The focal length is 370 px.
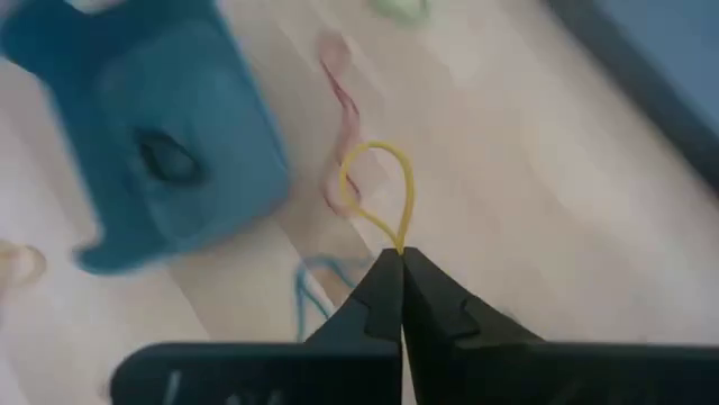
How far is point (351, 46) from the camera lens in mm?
309

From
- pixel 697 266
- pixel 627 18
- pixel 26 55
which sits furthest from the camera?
pixel 627 18

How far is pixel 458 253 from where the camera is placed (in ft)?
0.932

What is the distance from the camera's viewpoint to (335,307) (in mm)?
281

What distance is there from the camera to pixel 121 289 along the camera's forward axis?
0.943 feet

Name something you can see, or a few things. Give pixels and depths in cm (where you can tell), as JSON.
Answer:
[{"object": "red band", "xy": [340, 91]}, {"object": "yellow rubber band", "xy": [380, 192]}, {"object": "bin", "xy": [225, 124], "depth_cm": 29.8}, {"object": "dark band", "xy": [169, 160]}]

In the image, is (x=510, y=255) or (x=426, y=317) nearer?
(x=426, y=317)

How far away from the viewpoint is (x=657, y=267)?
0.278m

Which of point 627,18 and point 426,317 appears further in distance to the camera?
point 627,18

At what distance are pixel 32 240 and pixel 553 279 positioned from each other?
41.8 centimetres

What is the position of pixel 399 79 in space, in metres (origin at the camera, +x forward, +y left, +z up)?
(0.304, -0.034, 0.104)

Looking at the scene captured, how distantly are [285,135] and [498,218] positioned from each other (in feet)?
0.602

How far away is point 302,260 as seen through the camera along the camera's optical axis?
0.287 meters

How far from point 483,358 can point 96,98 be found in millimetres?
354

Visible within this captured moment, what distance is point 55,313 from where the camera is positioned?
0.286 metres

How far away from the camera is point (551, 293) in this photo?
0.278 metres

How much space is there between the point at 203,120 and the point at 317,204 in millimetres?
117

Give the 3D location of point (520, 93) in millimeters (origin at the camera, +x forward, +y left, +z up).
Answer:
(300, -134, 90)
